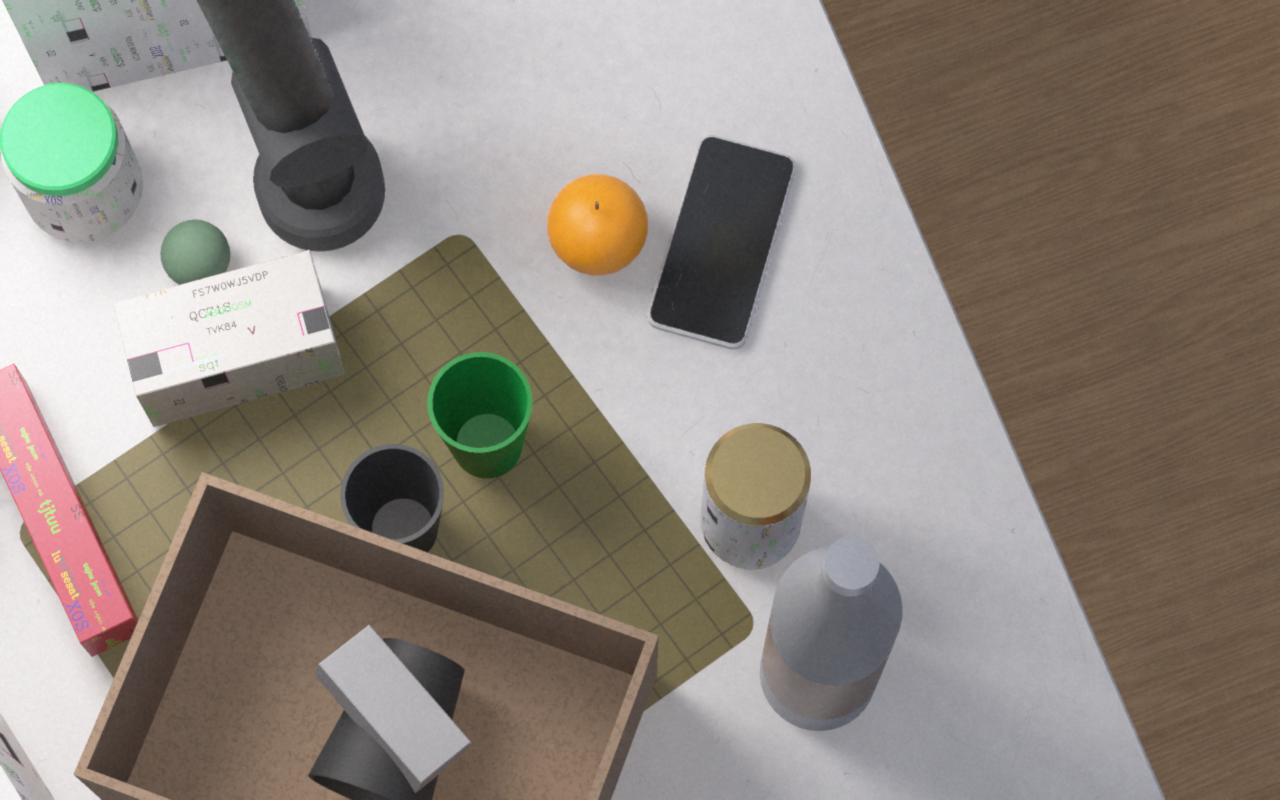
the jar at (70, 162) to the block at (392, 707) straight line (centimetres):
42
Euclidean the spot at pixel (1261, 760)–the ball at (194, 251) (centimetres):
111
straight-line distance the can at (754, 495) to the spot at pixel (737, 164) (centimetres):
29
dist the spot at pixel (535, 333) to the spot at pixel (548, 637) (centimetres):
22
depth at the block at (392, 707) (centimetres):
177
